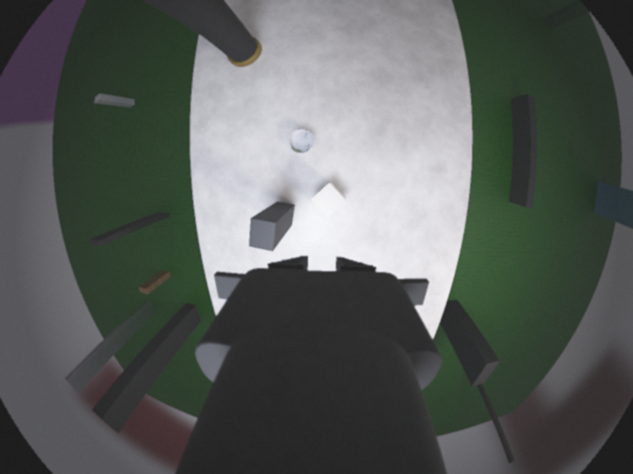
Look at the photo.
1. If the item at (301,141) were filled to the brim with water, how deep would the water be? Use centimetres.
1.9
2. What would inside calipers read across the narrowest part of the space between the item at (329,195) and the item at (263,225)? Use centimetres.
4.8
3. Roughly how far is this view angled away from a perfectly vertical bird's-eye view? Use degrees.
19
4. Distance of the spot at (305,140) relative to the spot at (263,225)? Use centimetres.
23.4
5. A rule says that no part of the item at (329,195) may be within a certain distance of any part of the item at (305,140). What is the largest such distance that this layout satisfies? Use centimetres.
8.3
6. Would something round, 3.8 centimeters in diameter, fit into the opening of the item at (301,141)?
Yes
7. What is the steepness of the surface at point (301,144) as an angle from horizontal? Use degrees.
1
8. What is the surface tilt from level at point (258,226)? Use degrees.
0
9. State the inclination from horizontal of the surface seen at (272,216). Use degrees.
90
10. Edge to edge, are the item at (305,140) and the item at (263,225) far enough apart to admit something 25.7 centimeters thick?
No
